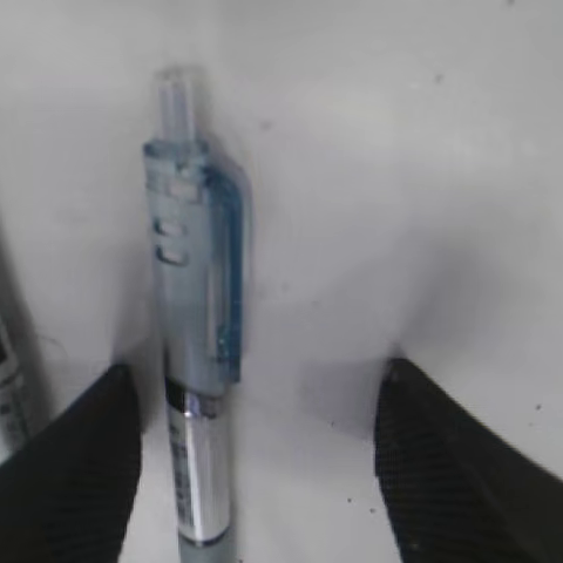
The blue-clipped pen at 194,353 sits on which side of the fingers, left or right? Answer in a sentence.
Relative to the end effector, the blue-clipped pen at 194,353 falls on the left.

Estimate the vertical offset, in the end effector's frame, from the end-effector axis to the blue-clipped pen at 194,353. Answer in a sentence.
Looking through the wrist camera, the vertical separation between the gripper's forward line and the blue-clipped pen at 194,353 is 0.014 metres up.

